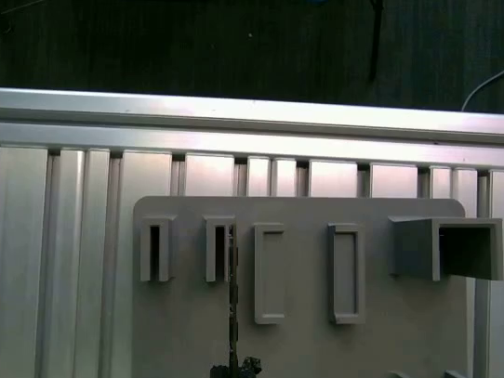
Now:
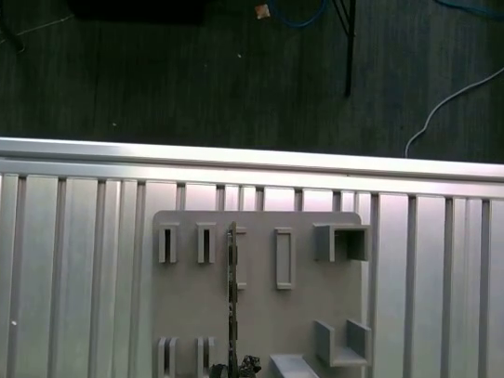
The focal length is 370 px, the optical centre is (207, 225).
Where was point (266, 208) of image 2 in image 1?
[313, 193]
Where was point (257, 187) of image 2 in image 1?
[298, 160]
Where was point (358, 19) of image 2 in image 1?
out of view
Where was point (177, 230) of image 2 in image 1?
[171, 228]
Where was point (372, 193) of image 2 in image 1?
[479, 170]
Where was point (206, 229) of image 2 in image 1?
[220, 226]
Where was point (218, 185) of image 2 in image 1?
[236, 157]
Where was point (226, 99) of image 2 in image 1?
[235, 84]
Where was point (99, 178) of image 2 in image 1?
[51, 147]
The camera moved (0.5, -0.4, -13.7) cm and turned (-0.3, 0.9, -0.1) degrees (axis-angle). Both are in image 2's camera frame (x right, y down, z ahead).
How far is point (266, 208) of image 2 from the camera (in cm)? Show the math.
Same point in image 1: (313, 193)
Lens distortion: small
With the camera's turn undone = (313, 193) rotated by (0.3, -0.9, 0.1) degrees = (307, 191)
Shift in x = 307 - 266 = 41 px
Pixels from centre = 307 - 207 = 100 px
Depth = (focal length × move right - pixels from centre × move ahead) / shift = (370 × 0.5 - 100 × (-13.7)) / 41 = (185 - (-1370)) / 41 = 1555 / 41 = 37.9 cm
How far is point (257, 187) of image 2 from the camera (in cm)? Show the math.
Same point in image 1: (298, 160)
Lens distortion: small
With the camera's turn undone = (298, 160) rotated by (0.3, -0.9, 0.1) degrees = (292, 158)
Shift in x = 292 - 257 = 35 px
Pixels from centre = 292 - 207 = 85 px
Depth = (focal length × move right - pixels from centre × move ahead) / shift = (370 × 0.5 - 85 × (-13.7)) / 35 = (185 - (-1164.5)) / 35 = 1349.5 / 35 = 38.6 cm
